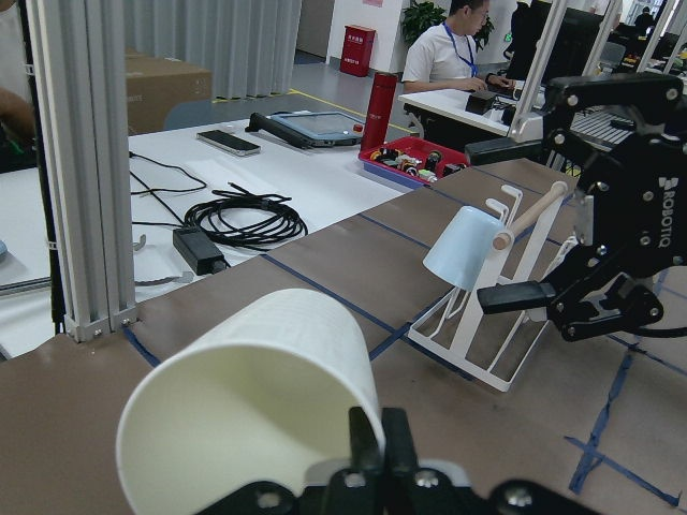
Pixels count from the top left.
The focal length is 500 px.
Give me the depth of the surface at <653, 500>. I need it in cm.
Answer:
50.9 centimeters.
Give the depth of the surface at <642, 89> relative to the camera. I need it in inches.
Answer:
12.1 inches.
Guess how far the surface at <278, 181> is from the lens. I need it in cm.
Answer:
119.7 centimeters.
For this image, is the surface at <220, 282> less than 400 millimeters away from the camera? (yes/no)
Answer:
No.
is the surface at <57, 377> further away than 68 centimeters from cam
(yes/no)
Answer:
No.
